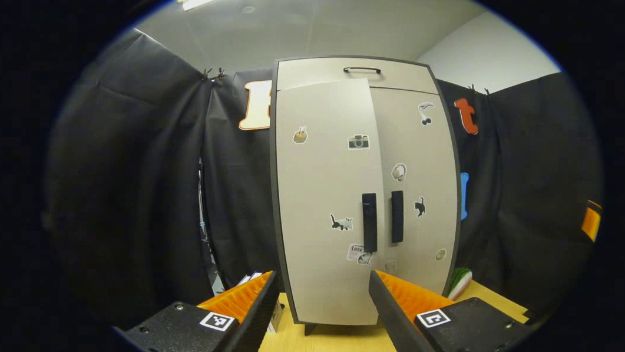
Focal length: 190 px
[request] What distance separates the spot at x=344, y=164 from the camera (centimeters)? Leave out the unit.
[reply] 42.2
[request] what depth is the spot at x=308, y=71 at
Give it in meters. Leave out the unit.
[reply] 0.492
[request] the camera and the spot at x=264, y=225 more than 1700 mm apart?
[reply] no
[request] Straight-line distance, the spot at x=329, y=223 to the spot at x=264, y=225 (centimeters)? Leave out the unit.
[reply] 48.8
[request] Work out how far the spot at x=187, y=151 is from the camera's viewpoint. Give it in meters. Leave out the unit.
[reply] 0.719
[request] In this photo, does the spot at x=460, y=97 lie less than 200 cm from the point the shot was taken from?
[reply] yes
